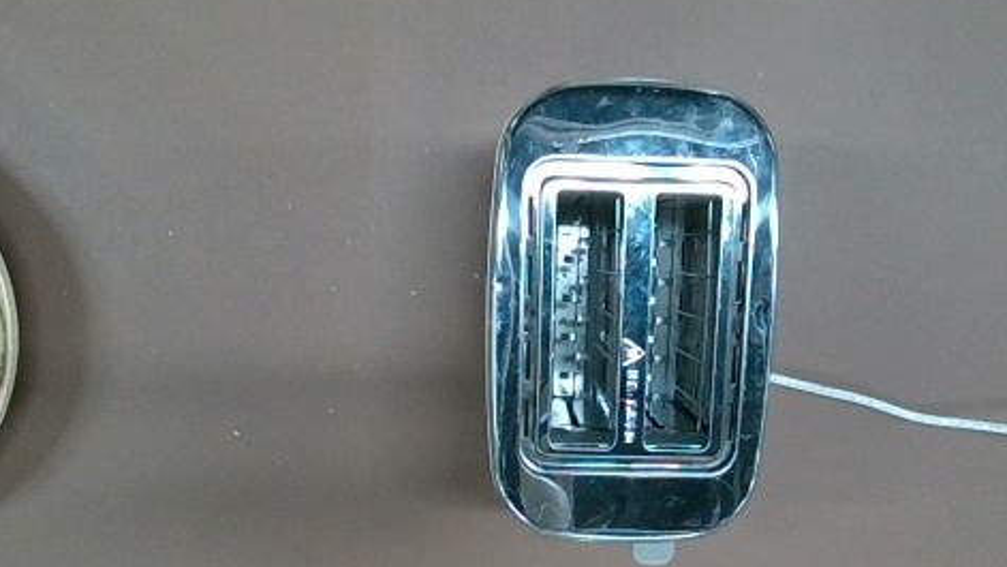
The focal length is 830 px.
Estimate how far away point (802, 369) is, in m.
0.637
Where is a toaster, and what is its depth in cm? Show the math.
Location: (631, 315)
Opposite edges: (620, 539), (640, 82)
Apparent span = sqrt((640 - 620)^2 + (539 - 82)^2) = 457 px
Real span ≈ 24.6 cm
Depth = focal length * real span / apparent span = 830 * 24.6 / 457 = 44.7 cm
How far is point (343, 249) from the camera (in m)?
0.613
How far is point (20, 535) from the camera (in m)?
0.639
